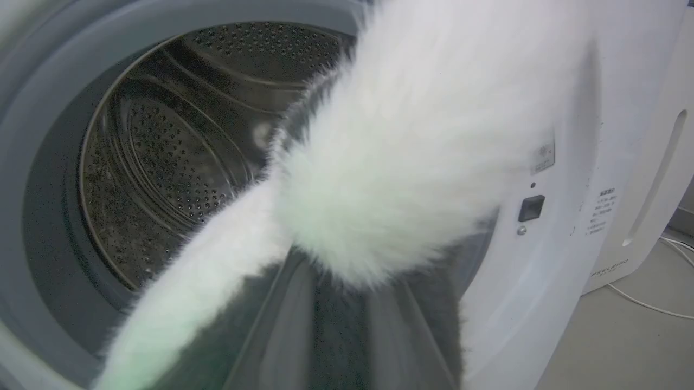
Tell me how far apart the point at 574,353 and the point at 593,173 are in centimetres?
61.7

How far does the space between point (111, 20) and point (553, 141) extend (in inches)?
11.44

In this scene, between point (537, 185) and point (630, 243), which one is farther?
point (630, 243)

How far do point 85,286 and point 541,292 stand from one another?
0.391 m

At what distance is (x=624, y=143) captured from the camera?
206 millimetres

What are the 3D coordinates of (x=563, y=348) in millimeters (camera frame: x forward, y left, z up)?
(583, -504, -368)

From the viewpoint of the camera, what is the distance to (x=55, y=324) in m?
0.150

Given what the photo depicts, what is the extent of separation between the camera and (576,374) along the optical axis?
0.529 m

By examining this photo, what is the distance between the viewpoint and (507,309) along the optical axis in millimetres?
274

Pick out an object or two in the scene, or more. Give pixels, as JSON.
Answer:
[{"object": "perforated steel drum", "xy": [162, 152]}]

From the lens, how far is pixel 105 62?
114 mm

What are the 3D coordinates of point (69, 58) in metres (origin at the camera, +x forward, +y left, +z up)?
(0.109, 0.120, 0.057)

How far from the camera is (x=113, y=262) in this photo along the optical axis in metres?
0.221

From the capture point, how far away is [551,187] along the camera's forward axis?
22.8 cm

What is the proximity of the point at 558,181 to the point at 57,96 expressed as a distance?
337 mm

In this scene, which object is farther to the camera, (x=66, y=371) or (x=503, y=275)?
(x=503, y=275)

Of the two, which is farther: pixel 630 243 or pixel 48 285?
pixel 630 243

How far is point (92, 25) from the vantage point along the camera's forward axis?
0.107 metres
